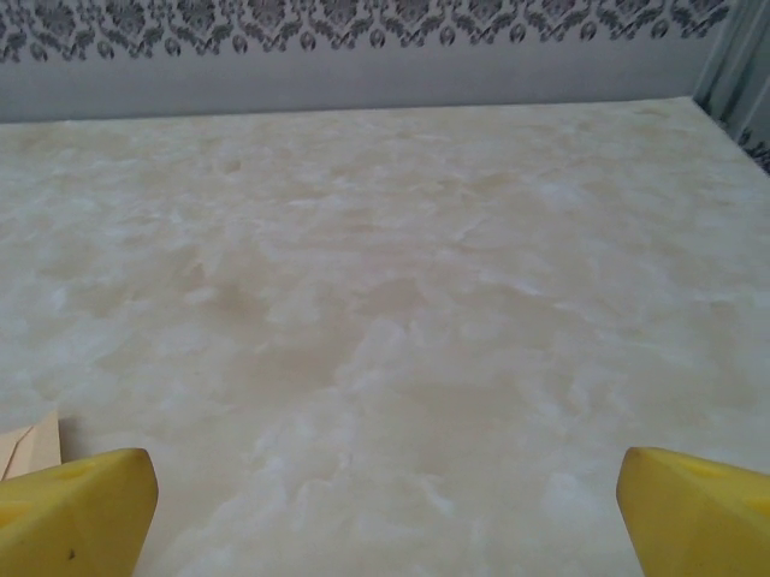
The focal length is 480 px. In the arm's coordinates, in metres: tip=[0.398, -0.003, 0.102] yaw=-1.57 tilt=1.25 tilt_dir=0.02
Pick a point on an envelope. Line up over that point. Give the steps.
Envelope: pixel (29, 448)
Going straight down, the gripper lands: below the image
Error right in the image ≈ -0.155 m
Error up in the image ≈ 0.054 m
Image right, in the arm's axes = (cos(yaw), sin(yaw)) = (cos(-1.57), sin(-1.57)) = (0.001, -1.000)
Image up, in the arm's axes = (-sin(yaw), cos(yaw)) = (1.000, 0.001)
Move = error right * image right + error up * image up = -0.155 * (0.001, -1.000) + 0.054 * (1.000, 0.001) = (0.054, 0.155) m
Goal = tip + move = (0.398, -0.003) + (0.054, 0.155) = (0.452, 0.152) m
Distance to move = sqrt(0.054^2 + 0.155^2) = 0.164 m
Lined up before moving (within 0.02 m)? 0.164 >= 0.02, so no
